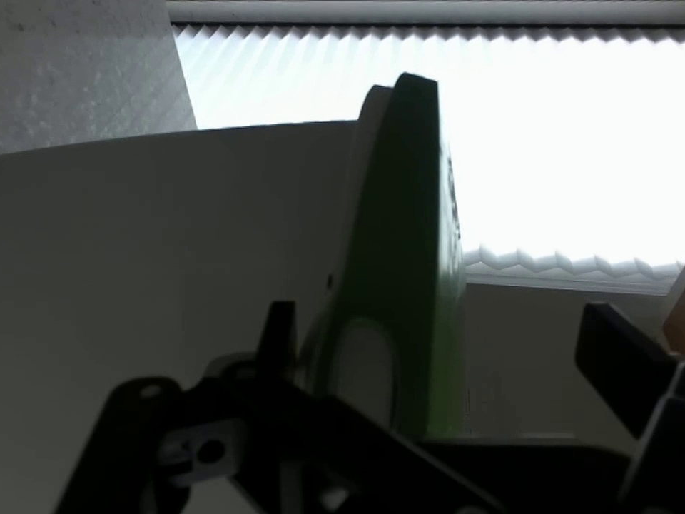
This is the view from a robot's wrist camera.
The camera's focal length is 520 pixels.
- nearer the camera? the surface at (144, 354) or the surface at (615, 26)
- The surface at (144, 354).
- nearer the camera? the surface at (654, 21) or the surface at (548, 398)
- The surface at (548, 398).
- The surface at (258, 49) is how far from the camera?
- 1.28 m.
- 3 m: is the surface at (405, 32) farther than that from the camera?
- No.
- At what distance from the camera does the surface at (573, 66) appear?
- 1.21 m.
- Say how far the surface at (548, 398) is from the surface at (654, 21).
- 1.24 m.
